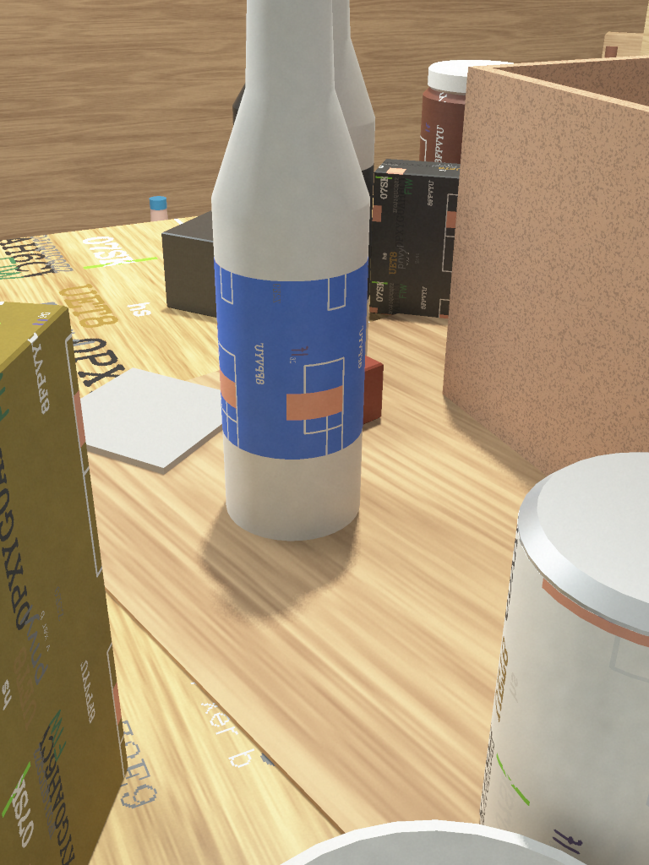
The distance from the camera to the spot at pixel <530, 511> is 22.5 centimetres.
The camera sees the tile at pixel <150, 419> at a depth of 48.4 centimetres.
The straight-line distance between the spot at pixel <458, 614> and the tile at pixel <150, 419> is 20.3 centimetres.
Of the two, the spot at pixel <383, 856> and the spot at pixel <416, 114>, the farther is the spot at pixel <416, 114>.
